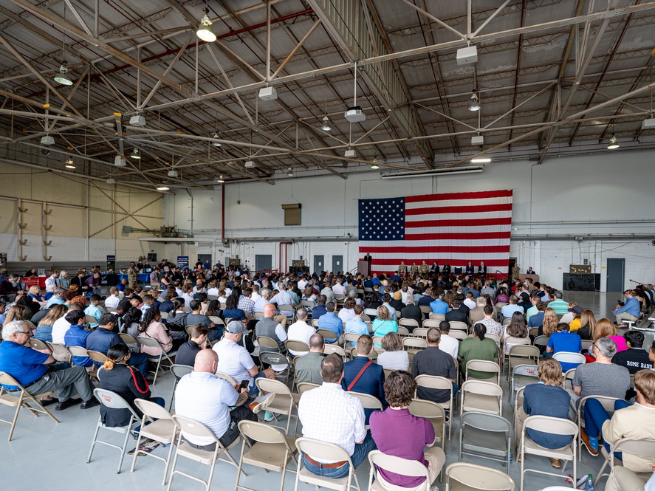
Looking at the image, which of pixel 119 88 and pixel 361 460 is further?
pixel 119 88

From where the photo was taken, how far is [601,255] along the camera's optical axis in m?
17.0

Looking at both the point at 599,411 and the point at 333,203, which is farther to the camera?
the point at 333,203

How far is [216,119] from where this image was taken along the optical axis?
16.2 metres

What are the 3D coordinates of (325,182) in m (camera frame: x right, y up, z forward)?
(-0.12, 4.25, 23.18)

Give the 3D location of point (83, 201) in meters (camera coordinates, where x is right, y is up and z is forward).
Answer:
(-16.47, 2.99, 23.98)

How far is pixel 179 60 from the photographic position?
11447 millimetres

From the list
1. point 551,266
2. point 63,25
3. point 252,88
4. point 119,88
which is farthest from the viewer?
point 551,266

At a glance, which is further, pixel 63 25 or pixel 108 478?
pixel 63 25

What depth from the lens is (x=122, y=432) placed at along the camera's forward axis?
3.69 m

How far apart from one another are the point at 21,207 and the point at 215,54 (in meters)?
17.9

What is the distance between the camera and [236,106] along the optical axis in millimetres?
14938

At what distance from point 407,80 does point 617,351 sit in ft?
34.2

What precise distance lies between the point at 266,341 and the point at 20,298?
616 cm

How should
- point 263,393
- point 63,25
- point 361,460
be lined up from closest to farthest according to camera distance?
point 361,460, point 263,393, point 63,25

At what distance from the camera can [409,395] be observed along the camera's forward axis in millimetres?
2506

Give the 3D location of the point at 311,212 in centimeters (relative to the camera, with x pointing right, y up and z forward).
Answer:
(-103, 226, 2363)

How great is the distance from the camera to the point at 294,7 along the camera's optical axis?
893 cm

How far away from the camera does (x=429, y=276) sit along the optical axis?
16.0m

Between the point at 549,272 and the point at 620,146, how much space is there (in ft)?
22.5

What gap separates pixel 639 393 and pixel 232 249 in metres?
25.7

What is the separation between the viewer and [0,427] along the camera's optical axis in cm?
416

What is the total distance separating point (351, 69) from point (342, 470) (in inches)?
335
